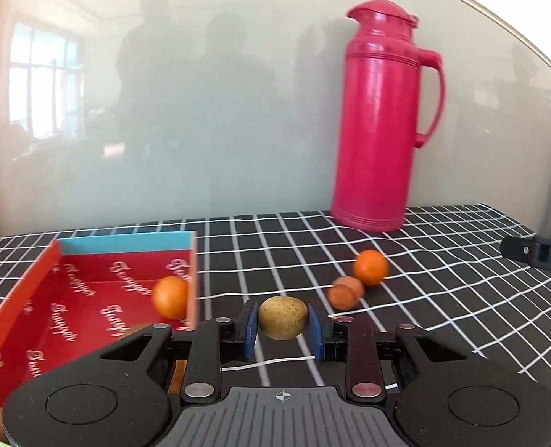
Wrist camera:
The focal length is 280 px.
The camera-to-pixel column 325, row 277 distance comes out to 31 centimeters.
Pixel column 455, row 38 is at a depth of 44 centimeters.
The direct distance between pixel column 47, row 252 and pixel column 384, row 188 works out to 45 centimeters.
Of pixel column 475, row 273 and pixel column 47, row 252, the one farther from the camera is pixel column 475, row 273.
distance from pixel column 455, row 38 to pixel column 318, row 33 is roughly 34 centimeters
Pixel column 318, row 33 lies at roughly 41 centimeters from the camera.
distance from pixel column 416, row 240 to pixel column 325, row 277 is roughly 19 centimeters
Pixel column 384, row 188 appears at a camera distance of 41 centimeters.
